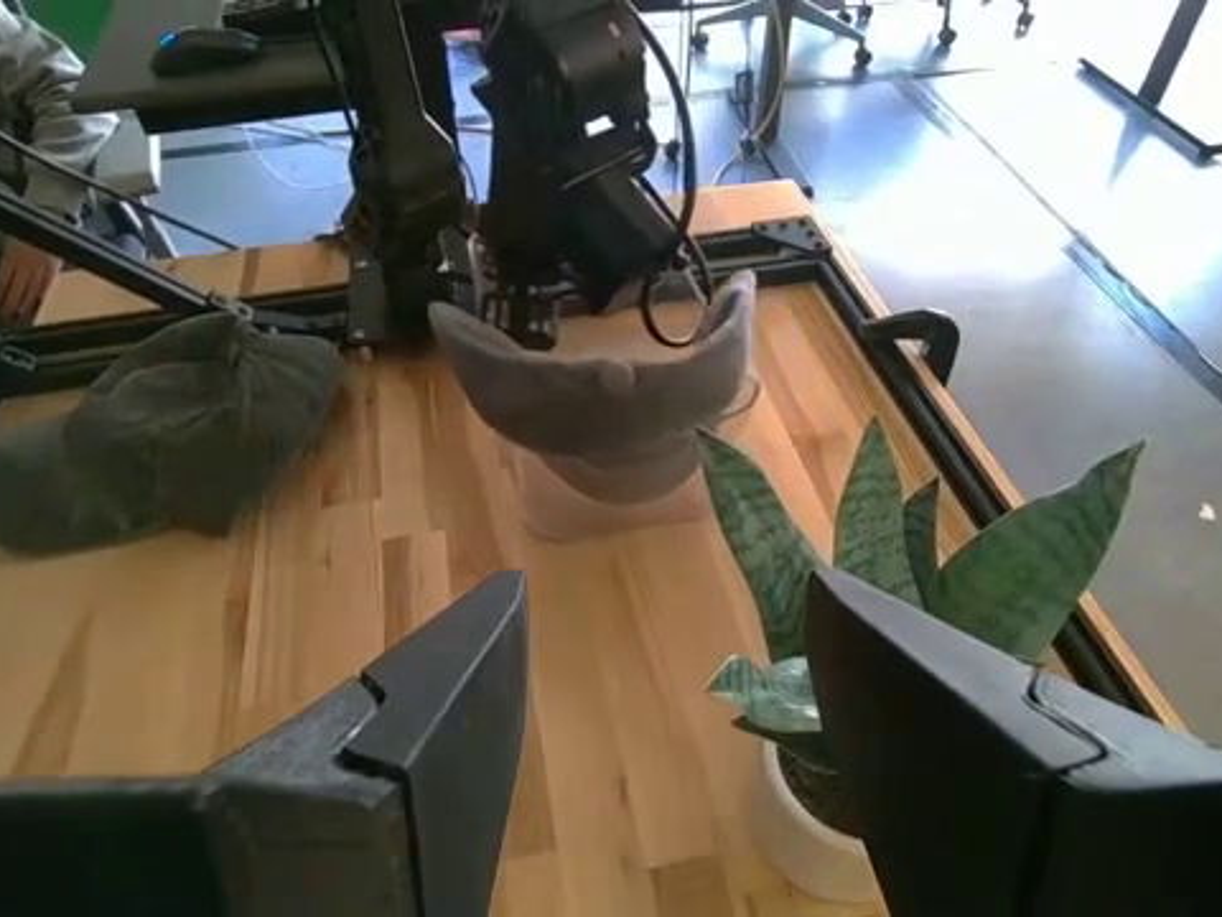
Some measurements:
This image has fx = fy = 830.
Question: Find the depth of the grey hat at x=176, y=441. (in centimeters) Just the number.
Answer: 56.8

